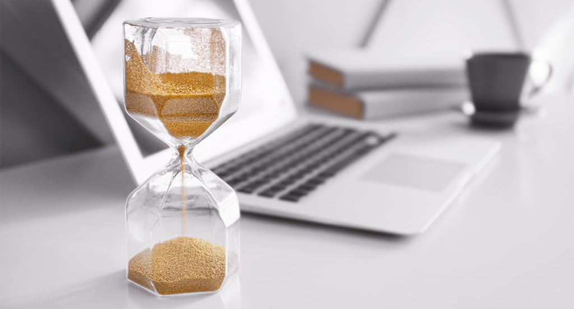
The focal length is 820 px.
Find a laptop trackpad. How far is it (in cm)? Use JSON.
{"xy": [415, 172], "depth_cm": 71.1}
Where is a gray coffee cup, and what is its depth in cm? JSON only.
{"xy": [498, 87], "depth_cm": 87.8}
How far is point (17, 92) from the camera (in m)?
0.73
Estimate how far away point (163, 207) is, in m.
0.54
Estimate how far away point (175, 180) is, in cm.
54.6
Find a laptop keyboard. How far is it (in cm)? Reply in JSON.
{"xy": [298, 160], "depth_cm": 72.0}
